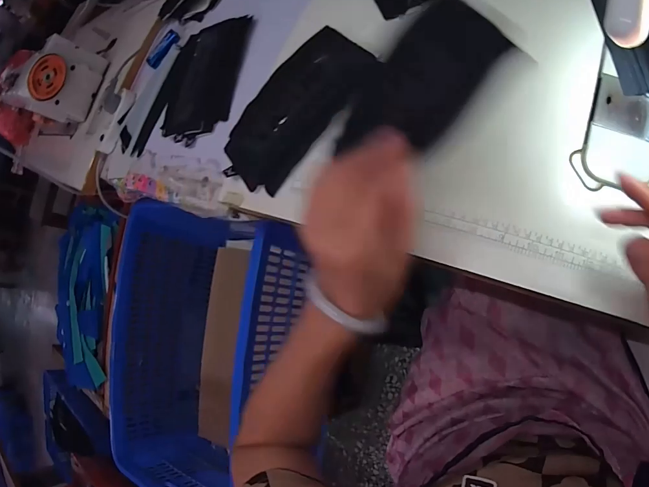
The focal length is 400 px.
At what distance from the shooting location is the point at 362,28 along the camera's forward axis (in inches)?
16.94

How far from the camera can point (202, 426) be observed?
970mm

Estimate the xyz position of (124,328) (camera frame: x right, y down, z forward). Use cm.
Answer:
(-46.4, 16.7, 80.2)

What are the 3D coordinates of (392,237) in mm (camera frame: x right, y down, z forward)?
(44, -4, 251)

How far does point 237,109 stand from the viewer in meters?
0.56

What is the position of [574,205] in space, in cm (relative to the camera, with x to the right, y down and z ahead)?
(21.3, -3.8, 29.4)

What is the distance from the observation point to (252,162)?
17.88 inches

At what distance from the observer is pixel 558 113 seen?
30.7 centimetres

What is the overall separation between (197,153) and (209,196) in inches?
3.17

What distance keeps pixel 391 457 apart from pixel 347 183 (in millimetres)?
428

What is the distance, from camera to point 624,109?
28.0cm

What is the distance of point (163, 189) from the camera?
1.996 ft

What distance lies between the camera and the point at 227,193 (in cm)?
48.3

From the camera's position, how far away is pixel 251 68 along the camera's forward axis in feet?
1.85
